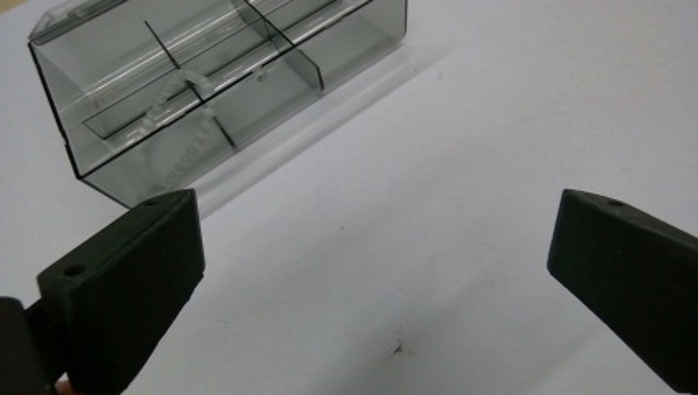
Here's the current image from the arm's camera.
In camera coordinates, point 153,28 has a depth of 24 centimeters.
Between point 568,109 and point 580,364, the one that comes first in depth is point 580,364.
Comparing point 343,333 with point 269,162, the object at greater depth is point 269,162.
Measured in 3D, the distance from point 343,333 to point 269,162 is 10 centimeters.
